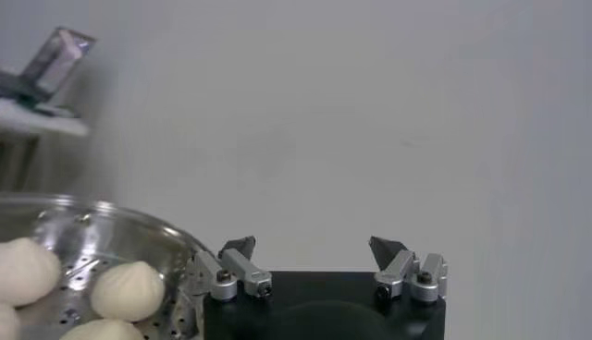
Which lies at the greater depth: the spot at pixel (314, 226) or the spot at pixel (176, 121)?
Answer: The spot at pixel (176, 121)
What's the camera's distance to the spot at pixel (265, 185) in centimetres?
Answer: Approximately 58.8 cm
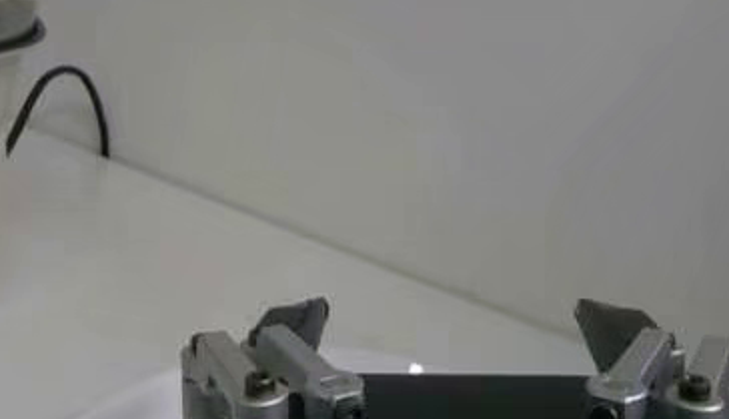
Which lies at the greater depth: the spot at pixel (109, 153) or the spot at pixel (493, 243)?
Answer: The spot at pixel (109, 153)
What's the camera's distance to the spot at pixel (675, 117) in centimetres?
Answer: Approximately 46.5 cm
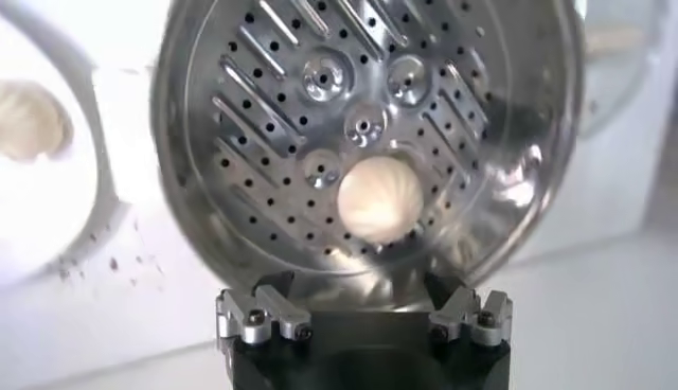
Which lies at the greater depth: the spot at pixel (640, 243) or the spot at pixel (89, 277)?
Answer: The spot at pixel (640, 243)
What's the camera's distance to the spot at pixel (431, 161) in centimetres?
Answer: Approximately 32.1 cm
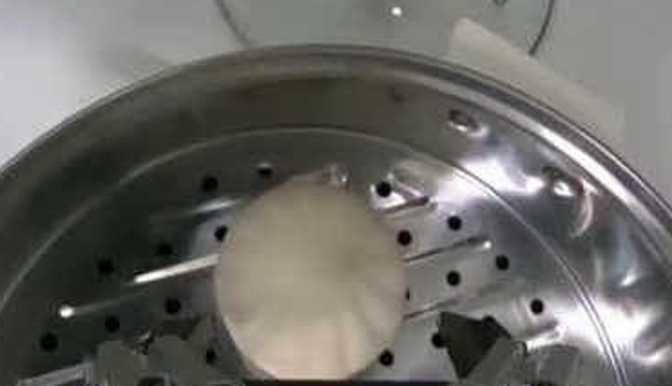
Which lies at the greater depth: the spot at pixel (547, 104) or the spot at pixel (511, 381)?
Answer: The spot at pixel (547, 104)
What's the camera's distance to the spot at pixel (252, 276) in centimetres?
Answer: Approximately 22.0 cm
